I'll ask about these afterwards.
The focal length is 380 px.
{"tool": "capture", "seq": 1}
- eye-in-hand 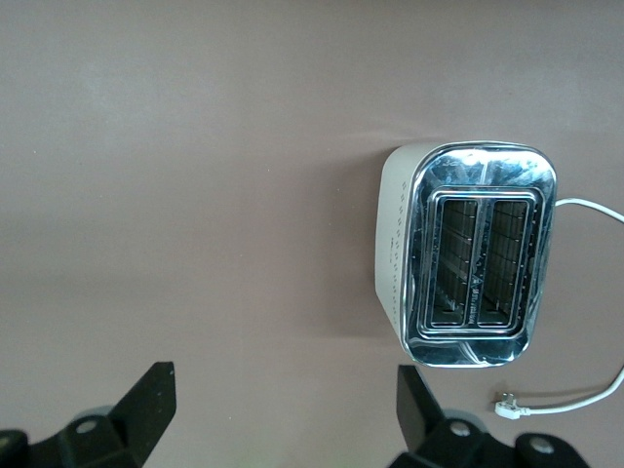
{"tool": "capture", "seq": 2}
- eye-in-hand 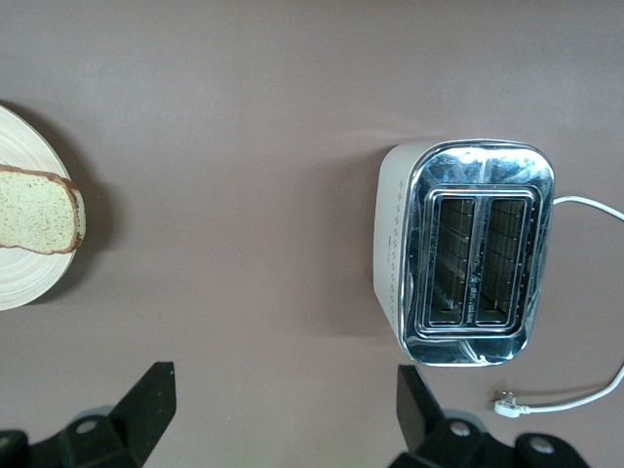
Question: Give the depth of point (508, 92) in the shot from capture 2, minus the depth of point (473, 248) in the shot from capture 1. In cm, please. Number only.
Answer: 13.4

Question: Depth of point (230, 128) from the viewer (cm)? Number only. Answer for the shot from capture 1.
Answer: 52.5

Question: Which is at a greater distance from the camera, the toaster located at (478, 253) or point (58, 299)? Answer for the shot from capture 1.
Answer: point (58, 299)

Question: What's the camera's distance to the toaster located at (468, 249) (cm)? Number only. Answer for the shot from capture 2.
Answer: 39.1

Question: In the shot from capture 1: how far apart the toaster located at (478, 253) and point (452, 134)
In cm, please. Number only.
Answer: 22.0

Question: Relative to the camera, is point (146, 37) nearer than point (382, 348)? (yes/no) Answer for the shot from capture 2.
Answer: yes

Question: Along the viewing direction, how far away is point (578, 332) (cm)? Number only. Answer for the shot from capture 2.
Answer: 61.7

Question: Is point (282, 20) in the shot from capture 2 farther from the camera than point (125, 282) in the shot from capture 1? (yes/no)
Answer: no

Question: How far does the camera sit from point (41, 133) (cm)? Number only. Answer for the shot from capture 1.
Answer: 51.8

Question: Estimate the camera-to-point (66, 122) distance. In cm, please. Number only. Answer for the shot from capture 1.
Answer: 51.6

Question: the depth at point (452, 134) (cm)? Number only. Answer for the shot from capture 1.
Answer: 53.7

